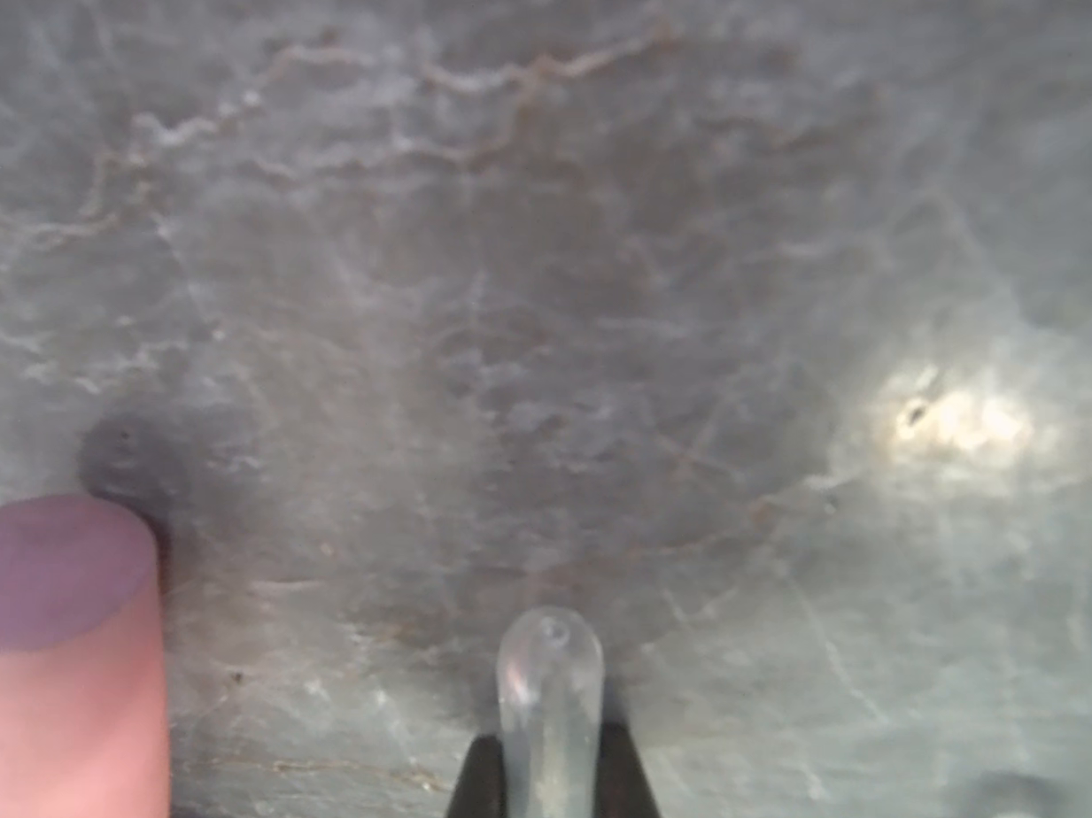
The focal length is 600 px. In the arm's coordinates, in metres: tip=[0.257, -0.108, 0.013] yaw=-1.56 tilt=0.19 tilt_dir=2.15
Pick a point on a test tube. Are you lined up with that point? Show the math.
Test tube: pixel (548, 652)
Where the gripper would land: (538, 754)
Gap right in the image ≈ 0.001 m
Gap up in the image ≈ 0.024 m
Image right, in the arm's axes = (cos(yaw), sin(yaw)) = (cos(-1.56), sin(-1.56)) = (0.011, -1.000)
Image up, in the arm's axes = (-sin(yaw), cos(yaw)) = (1.000, 0.011)
Move = gap right · image right + gap up · image up = 0.001 · (0.011, -1.000) + 0.024 · (1.000, 0.011) = (0.024, -0.001) m
Goal = tip + move = (0.257, -0.108) + (0.024, -0.001) = (0.281, -0.109) m
Distance to move = √(0.024² + (-0.001)²) = 0.024 m
Lined up (within 0.02 m)? 0.024 ≥ 0.02, so no
